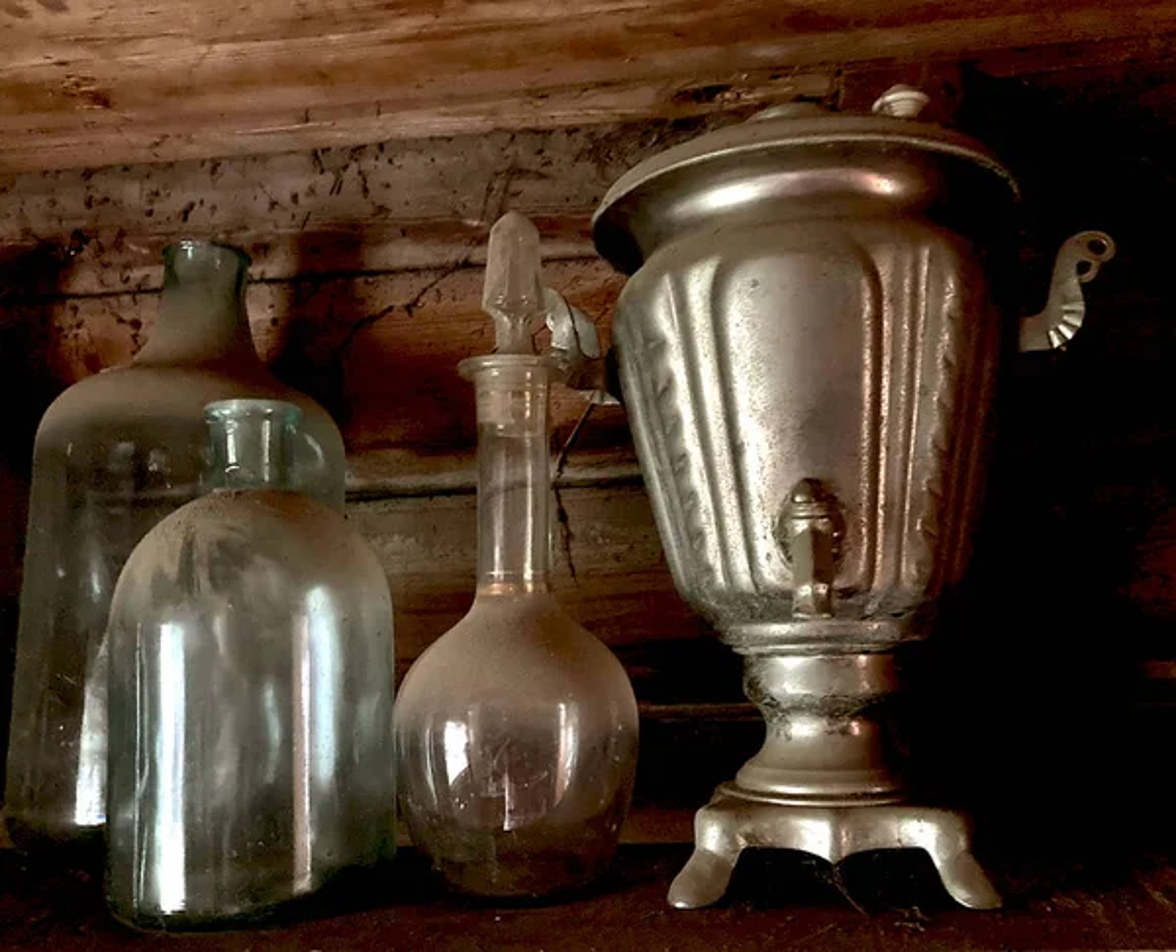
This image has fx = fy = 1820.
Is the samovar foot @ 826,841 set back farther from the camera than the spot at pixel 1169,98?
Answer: No
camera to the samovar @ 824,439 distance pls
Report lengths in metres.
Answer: 0.852 m
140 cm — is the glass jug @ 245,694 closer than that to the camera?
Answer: Yes
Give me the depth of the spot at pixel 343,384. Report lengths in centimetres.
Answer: 115.8 cm
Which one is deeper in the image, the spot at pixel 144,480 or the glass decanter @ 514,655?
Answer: The spot at pixel 144,480
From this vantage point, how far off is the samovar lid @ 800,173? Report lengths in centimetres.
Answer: 87.3 cm
